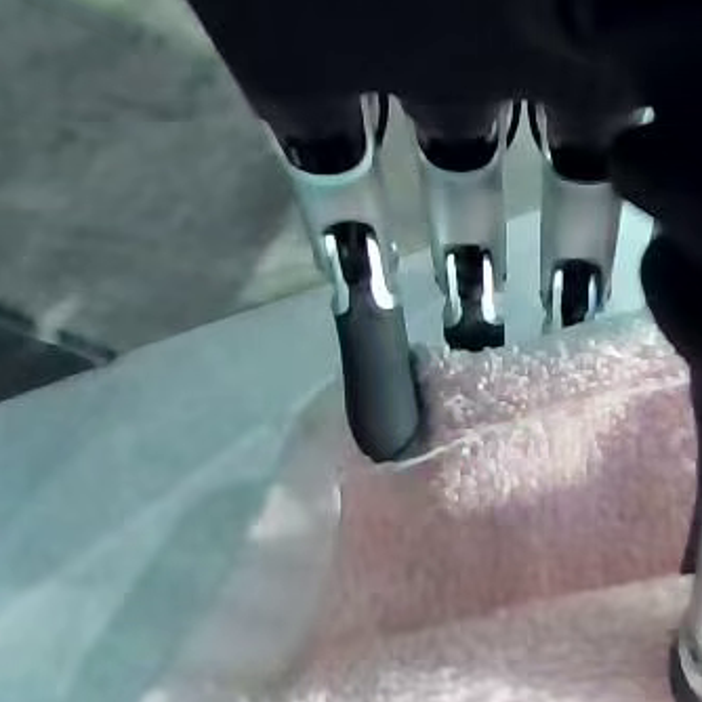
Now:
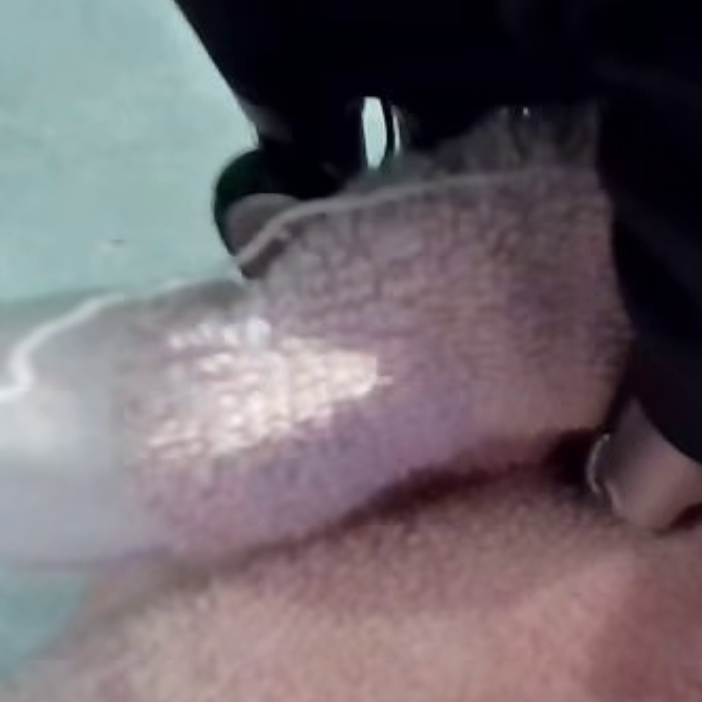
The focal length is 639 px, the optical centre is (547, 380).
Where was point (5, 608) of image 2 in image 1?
out of view
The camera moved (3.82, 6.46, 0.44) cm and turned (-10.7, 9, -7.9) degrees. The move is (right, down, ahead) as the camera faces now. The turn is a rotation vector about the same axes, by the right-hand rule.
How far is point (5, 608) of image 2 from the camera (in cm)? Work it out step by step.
Match in image 1: out of view, so can't triangulate
Depth by eye ≈ 14.8 cm
